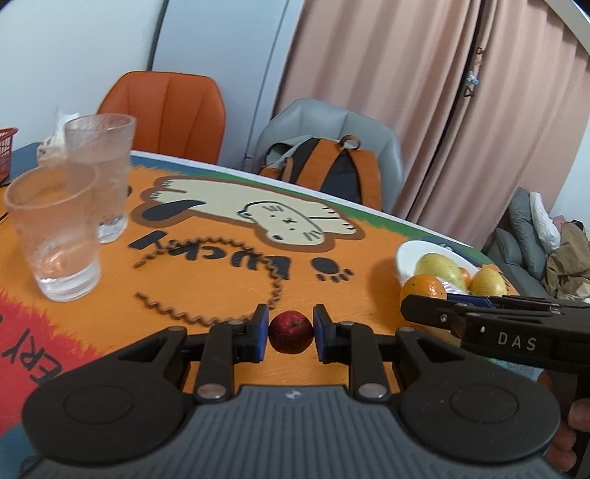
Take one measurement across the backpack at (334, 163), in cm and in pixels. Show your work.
Actual size ≈ 33.0 cm
Opposite edges: (272, 145), (380, 177)
Size in the image = √((380 - 272)² + (177 - 145)²) = 113 px
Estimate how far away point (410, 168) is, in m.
1.498
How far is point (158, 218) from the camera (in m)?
0.311
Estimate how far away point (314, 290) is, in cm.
28.7
